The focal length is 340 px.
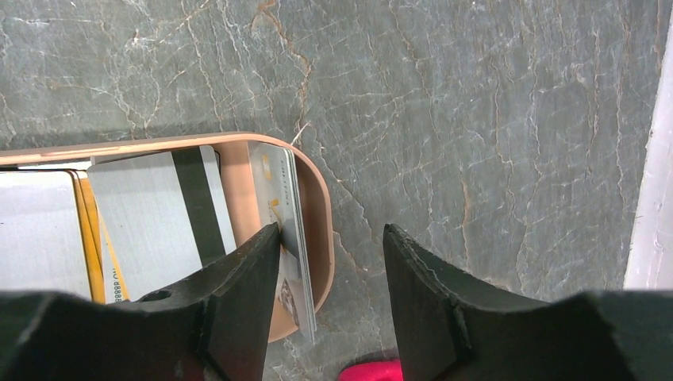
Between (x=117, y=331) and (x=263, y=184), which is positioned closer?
(x=117, y=331)

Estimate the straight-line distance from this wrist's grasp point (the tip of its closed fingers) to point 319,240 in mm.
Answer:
25

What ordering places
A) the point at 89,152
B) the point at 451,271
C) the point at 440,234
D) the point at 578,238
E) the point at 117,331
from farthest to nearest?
1. the point at 578,238
2. the point at 440,234
3. the point at 89,152
4. the point at 451,271
5. the point at 117,331

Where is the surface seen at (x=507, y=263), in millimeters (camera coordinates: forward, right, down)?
(265, 134, 55)

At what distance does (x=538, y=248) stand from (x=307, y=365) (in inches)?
7.84

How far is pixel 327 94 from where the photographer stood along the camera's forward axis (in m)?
0.194

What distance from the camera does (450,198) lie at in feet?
0.773

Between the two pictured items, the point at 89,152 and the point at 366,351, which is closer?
the point at 89,152

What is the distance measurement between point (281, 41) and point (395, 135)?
86 millimetres

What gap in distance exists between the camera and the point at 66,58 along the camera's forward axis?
0.154 m

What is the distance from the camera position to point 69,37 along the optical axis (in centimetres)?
15.3

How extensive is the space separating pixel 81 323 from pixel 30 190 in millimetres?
155

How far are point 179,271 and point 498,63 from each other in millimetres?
230

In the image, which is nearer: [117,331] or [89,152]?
[117,331]

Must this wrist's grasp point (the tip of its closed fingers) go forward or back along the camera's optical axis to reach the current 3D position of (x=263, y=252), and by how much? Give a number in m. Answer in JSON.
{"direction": "back", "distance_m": 0.039}

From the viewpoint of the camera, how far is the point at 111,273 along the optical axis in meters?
0.166

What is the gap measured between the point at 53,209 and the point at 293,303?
11.7 centimetres

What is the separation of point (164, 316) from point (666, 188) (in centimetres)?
40.8

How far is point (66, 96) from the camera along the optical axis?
0.516ft

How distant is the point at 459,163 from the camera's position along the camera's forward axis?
0.232 meters

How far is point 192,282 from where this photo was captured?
85mm

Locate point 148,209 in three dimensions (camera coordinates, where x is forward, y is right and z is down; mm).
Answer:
(161, -88, 8)

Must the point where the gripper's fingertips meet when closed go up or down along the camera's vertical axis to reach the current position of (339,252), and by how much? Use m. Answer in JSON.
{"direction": "down", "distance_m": 0.022}

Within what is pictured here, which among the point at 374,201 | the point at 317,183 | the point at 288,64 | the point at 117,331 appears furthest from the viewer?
the point at 374,201

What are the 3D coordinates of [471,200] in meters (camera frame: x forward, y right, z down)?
(0.241, 0.096, 0.006)

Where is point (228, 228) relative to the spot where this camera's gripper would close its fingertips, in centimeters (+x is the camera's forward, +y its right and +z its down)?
(2.9, -5.4, 0.2)

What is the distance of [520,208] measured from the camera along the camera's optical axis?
257 mm
